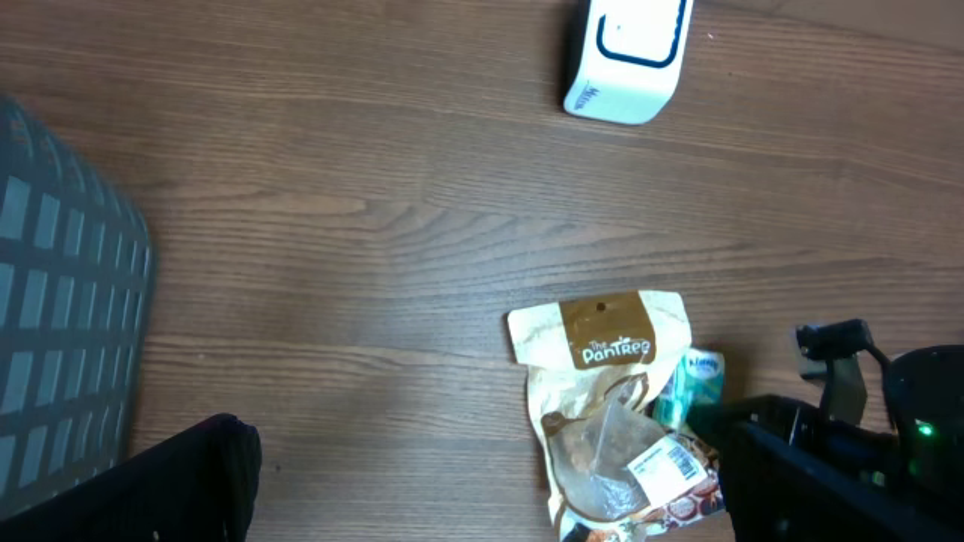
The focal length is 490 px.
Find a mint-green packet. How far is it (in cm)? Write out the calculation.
Position in the image: (695, 386)
Endpoints: (671, 376), (712, 402)
Size in the image = √((712 - 671)² + (402 - 376)²) = 49 px
Real size ≈ 4.4 cm
Distance = focal length × real size / size in the image = 490 × 4.4 / 49 = 44.0 cm
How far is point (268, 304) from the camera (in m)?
0.39
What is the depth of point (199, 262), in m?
0.39
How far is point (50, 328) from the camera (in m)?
0.24
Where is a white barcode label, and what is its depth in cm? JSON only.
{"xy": [668, 471], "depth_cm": 36.7}
